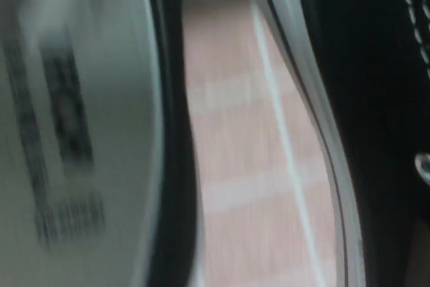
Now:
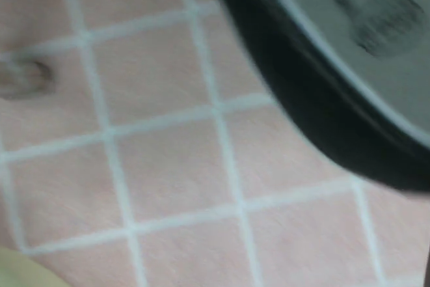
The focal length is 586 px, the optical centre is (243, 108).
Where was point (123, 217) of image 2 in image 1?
out of view
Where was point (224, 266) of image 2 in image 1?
out of view
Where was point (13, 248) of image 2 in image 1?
out of view
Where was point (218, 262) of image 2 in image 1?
out of view
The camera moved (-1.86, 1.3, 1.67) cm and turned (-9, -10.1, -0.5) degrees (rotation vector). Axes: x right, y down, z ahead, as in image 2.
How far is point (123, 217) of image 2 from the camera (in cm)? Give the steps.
In image 1: out of view, so can't triangulate
Depth ≈ 24.1 cm
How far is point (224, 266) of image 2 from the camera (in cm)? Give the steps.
In image 1: out of view, so can't triangulate
Depth ≈ 23.7 cm
